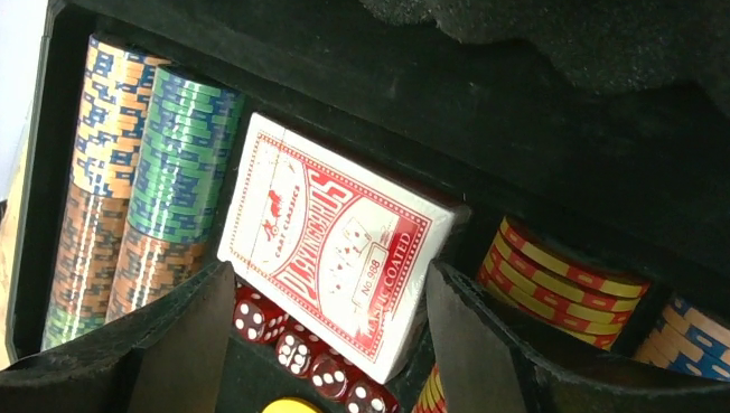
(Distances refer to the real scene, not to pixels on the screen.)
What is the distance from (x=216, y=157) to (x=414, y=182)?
8.4cm

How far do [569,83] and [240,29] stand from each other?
9.5 centimetres

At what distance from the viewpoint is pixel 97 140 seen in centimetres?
20.7

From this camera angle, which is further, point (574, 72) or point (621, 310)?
point (621, 310)

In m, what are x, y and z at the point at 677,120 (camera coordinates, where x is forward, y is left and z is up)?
(0.098, -0.061, 0.017)

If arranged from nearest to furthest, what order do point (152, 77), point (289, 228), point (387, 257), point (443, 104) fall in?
point (443, 104), point (387, 257), point (289, 228), point (152, 77)

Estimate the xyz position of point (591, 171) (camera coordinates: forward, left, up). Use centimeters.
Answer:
(10.7, -4.8, 0.7)

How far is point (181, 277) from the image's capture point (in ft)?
0.681

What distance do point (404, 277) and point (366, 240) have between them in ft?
0.057

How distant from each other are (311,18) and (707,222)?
4.14 inches

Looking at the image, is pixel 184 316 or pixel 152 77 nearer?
pixel 184 316

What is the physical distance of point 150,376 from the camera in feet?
0.260

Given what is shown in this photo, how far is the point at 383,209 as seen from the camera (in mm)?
158

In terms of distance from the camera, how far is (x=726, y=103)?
0.082 meters

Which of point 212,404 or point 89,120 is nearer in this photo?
point 212,404

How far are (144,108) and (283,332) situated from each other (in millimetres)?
115

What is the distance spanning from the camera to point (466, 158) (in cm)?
12.4

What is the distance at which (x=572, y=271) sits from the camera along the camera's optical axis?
0.389ft

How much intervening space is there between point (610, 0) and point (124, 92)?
0.604ft

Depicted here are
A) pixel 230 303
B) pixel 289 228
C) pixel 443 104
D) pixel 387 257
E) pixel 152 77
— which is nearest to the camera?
pixel 443 104

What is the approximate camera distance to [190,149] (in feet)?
0.612

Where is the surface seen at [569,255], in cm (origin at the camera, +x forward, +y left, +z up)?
(12.4, -5.1, -1.2)

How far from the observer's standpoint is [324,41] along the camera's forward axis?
133mm
